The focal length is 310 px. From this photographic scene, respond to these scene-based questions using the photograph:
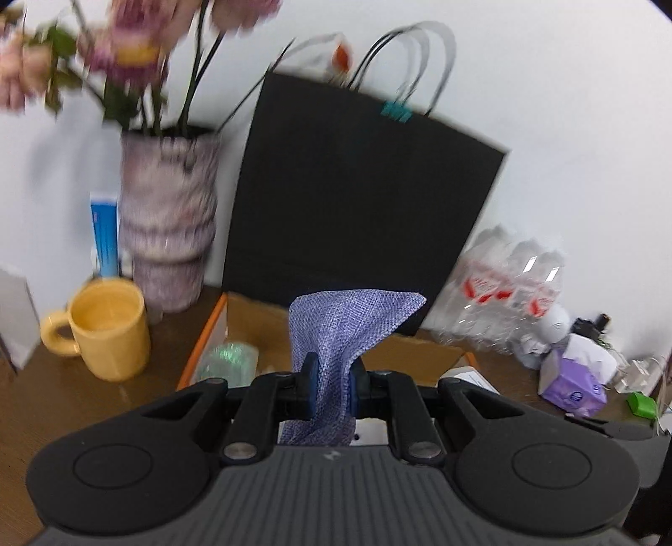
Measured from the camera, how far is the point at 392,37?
301mm

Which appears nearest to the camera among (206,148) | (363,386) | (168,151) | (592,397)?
(363,386)

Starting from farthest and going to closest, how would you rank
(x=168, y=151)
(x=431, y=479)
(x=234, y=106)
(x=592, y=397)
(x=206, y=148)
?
(x=592, y=397) > (x=234, y=106) > (x=206, y=148) > (x=168, y=151) > (x=431, y=479)

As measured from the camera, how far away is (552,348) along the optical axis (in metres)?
0.521

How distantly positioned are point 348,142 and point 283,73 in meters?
0.093

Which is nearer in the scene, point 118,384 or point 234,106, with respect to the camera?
point 118,384

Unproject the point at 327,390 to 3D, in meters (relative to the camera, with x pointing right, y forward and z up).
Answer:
(-0.003, 0.127, -0.046)

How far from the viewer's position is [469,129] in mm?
371

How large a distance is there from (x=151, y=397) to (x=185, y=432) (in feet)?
0.987

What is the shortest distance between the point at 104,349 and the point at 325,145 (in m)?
0.305

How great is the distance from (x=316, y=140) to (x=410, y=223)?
0.129 meters

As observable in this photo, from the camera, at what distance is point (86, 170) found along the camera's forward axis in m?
0.381

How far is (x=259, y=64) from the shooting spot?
1.060 feet

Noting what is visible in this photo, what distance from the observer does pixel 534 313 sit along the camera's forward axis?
0.483 metres

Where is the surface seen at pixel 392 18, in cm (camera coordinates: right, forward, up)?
(7.4, 28.8, 33.4)

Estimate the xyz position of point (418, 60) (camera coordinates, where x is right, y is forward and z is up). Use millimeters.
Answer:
(110, 321, 286)

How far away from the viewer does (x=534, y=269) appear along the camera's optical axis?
45.7cm

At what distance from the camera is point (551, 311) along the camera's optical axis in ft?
1.630

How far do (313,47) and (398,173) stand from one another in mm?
206

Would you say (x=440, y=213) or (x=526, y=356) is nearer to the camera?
(x=440, y=213)

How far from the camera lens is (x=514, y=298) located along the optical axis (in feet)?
1.521

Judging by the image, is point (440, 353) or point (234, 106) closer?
point (234, 106)

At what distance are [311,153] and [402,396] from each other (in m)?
0.256
